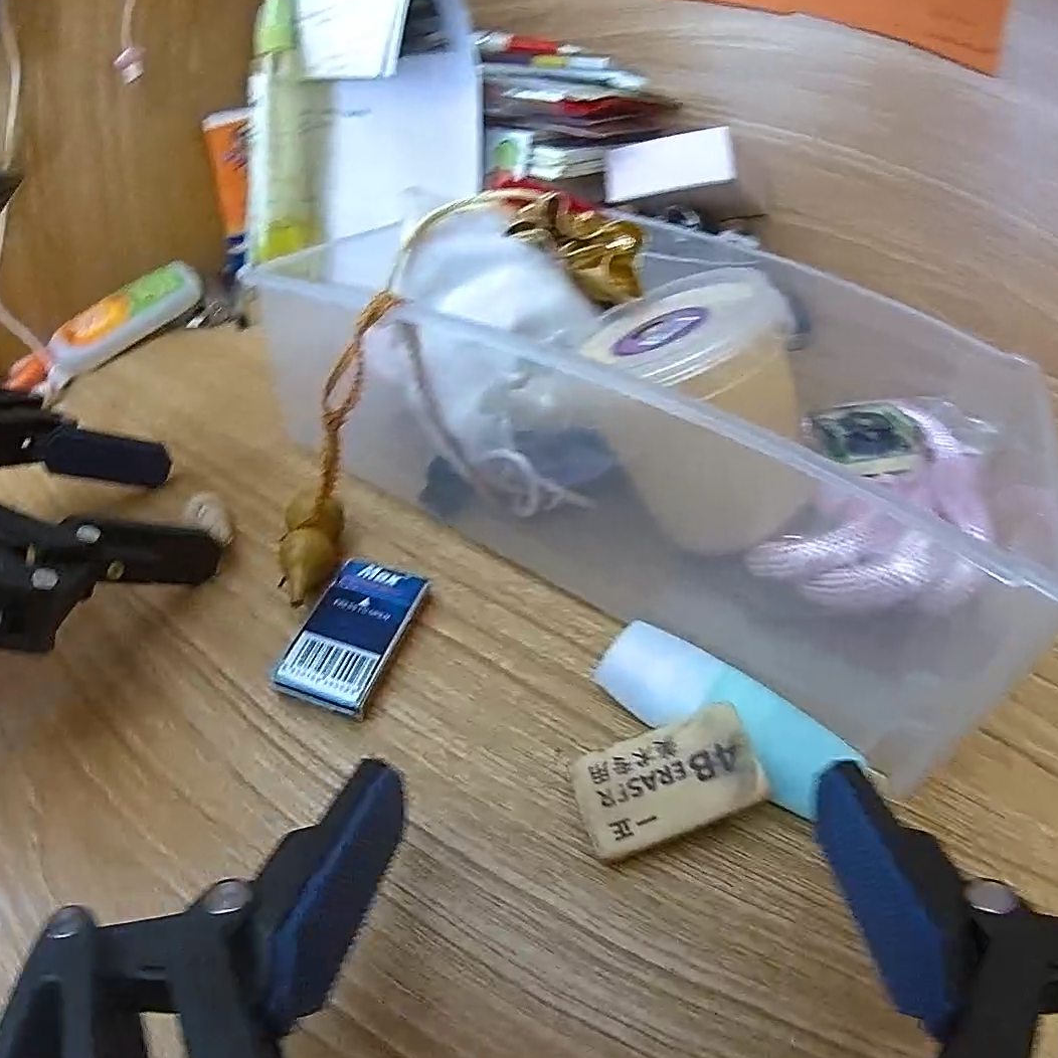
To find the teal tube in the image after spotting the gold gourd charm, should I look right or left? Answer: right
Knock the gold gourd charm into the teal tube: which way does the teal tube go on camera, left or right? Answer: right
Would a person facing the camera need to reach to their right to get the blue Max box at <353, 627>? Answer: yes
